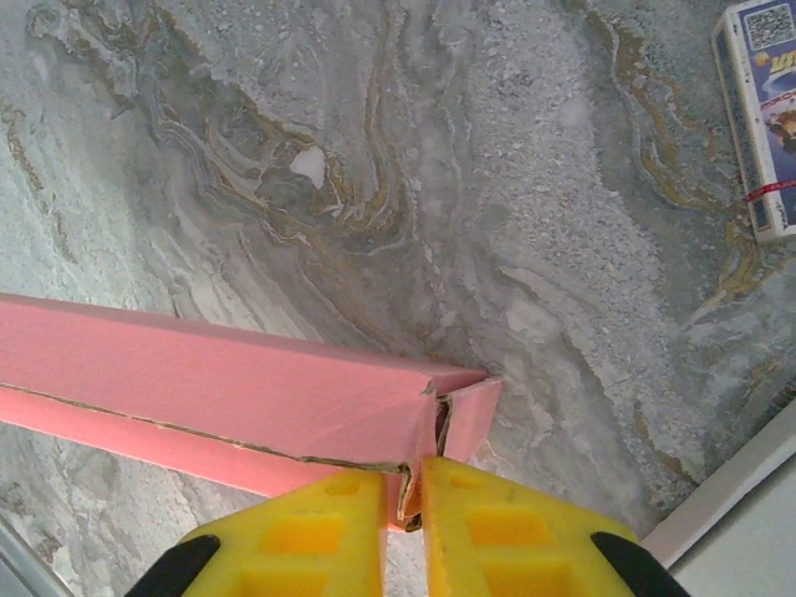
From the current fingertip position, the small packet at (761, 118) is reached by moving 132 millimeters right, 57 millimeters up and 117 millimeters forward.
